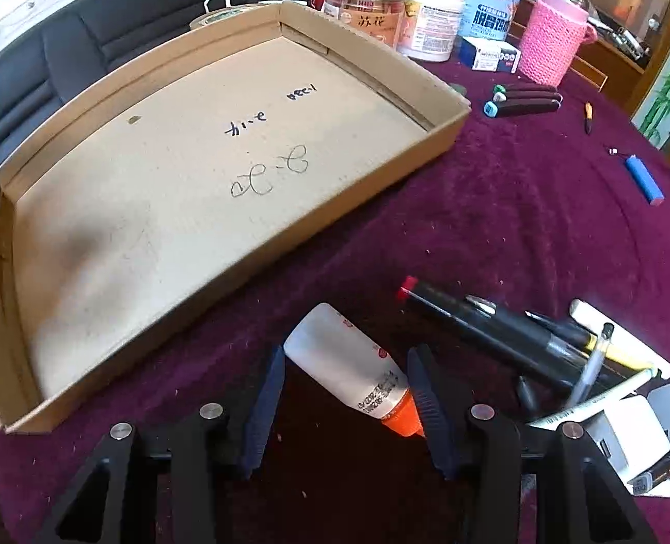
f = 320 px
### Is the surface at <431, 509> less than 8 inches out from the lens? Reply YES or NO.
YES

### Is the surface at <589, 398> less than 3 inches out from the lens? Reply YES or NO.
NO

### Is the surface at <493, 327> less than 2.6 inches out from the lens? Reply YES or NO.
NO

### Is the surface at <130, 223> less than 10 inches out from the lens? Reply YES or NO.
YES

### Is the surface at <385, 201> less than 3 inches out from the lens? Reply YES or NO.
NO

